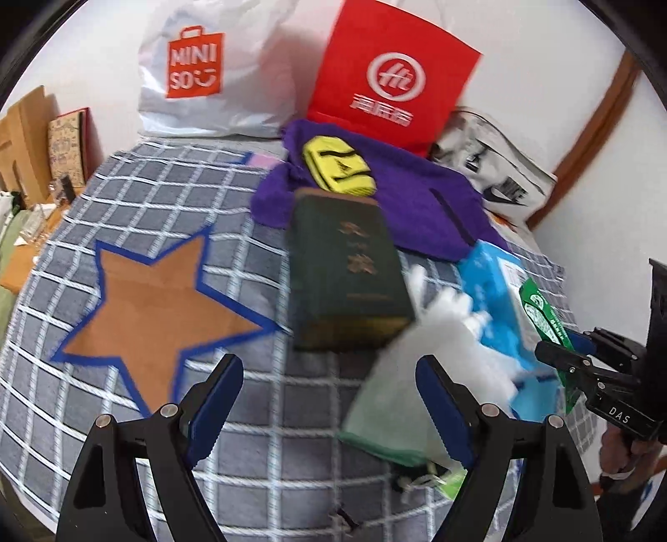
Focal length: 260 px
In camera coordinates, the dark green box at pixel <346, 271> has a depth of 163 millimetres.
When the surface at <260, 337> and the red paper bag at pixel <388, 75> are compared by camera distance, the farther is the red paper bag at pixel <388, 75>.
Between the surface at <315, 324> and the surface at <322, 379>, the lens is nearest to the surface at <315, 324>.
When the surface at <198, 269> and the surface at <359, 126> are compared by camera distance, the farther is the surface at <359, 126>.
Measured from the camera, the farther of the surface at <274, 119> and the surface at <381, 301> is the surface at <274, 119>.
